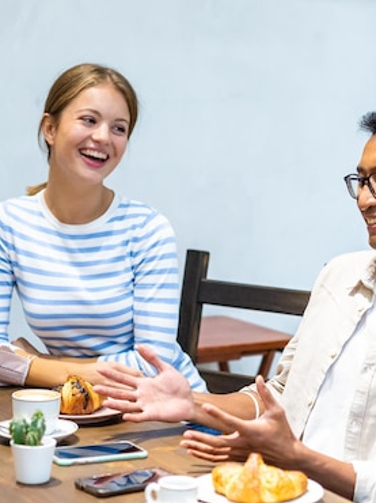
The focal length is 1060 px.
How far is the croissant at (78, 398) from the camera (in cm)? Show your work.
Edges: (60, 399), (102, 400)
Actual size across the line of sight: about 7.2 cm
Size in pixels = sqrt((102 - 60)^2 + (400 - 399)^2) = 42 px
Depth = focal length * actual size / size in pixels = 1060 * 7.2 / 42 = 181.7 cm
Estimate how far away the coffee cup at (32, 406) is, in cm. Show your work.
Edges: (12, 410), (59, 410)
Actual size across the line of sight: about 7.6 cm
Size in pixels = 59 - 12 = 47 px
Depth = focal length * actual size / size in pixels = 1060 * 7.6 / 47 = 171.4 cm
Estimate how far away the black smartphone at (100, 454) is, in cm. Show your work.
Edges: (54, 457), (144, 449)
Actual size across the line of sight: about 13.9 cm
Size in pixels = sqrt((144 - 54)^2 + (457 - 449)^2) = 90 px
Depth = focal length * actual size / size in pixels = 1060 * 13.9 / 90 = 163.7 cm
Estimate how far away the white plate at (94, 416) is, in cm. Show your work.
Edges: (59, 418), (121, 414)
Actual size across the line of sight: about 10.8 cm
Size in pixels = sqrt((121 - 59)^2 + (418 - 414)^2) = 62 px
Depth = focal length * actual size / size in pixels = 1060 * 10.8 / 62 = 184.6 cm
